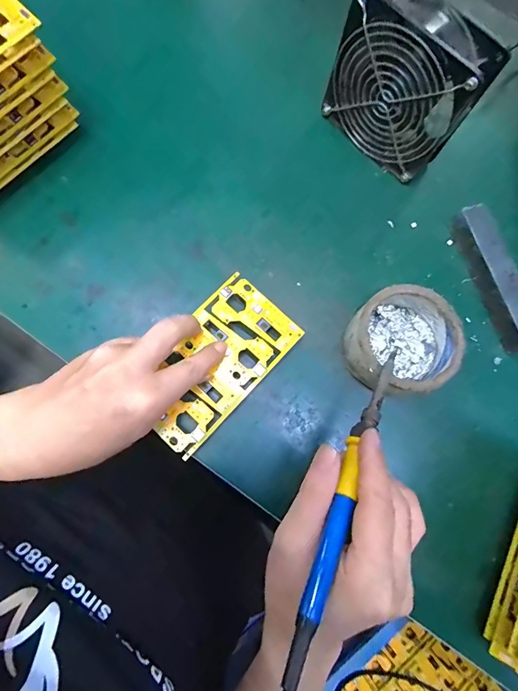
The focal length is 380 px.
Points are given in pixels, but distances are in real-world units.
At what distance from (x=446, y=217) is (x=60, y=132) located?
37.3cm

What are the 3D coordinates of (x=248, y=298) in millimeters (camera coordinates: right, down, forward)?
(-9, -40, 321)

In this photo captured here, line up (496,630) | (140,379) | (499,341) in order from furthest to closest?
(499,341), (496,630), (140,379)

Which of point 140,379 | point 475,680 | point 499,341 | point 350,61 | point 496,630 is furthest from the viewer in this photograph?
point 475,680

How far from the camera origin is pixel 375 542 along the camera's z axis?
0.213m

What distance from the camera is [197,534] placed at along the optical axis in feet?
1.087

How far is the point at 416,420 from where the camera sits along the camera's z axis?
1.136 ft

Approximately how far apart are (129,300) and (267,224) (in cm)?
14.6

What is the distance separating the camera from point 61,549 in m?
0.316

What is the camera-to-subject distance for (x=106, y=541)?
32.7cm

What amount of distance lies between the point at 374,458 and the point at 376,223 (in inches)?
9.21

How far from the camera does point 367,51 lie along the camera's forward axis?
0.994 feet

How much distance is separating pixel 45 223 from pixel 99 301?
92 mm

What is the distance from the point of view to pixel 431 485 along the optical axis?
0.323 m

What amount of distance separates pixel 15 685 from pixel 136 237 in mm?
314

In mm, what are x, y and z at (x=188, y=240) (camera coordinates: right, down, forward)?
(-65, -98, 347)

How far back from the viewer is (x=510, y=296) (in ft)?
1.094

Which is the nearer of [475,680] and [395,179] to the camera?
[395,179]

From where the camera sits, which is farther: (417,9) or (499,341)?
(499,341)

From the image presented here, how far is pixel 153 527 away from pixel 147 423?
5.62 inches

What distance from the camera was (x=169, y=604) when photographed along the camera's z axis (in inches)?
12.06

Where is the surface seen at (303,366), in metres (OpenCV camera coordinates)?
(0.039, 0.018, 0.330)

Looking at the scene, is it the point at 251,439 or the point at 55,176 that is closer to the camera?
the point at 251,439
